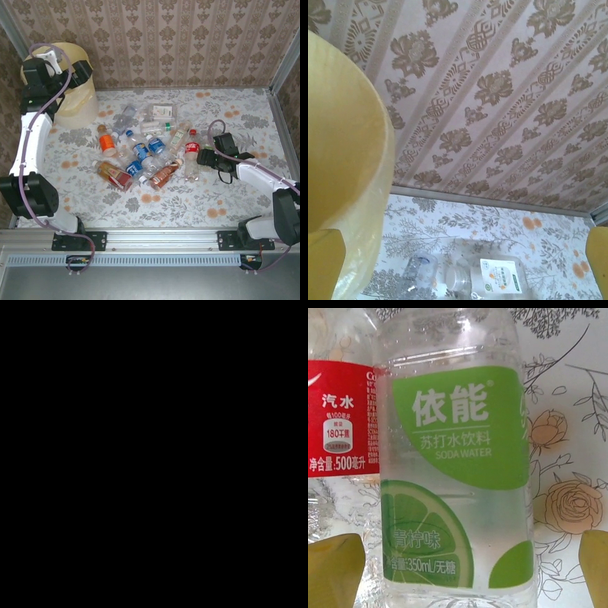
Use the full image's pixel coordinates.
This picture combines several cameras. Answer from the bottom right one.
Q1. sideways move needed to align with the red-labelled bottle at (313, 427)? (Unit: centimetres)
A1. 6 to the left

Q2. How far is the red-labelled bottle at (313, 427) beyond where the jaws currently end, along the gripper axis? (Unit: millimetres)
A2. 24

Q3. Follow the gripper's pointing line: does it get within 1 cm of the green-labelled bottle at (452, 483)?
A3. Nope

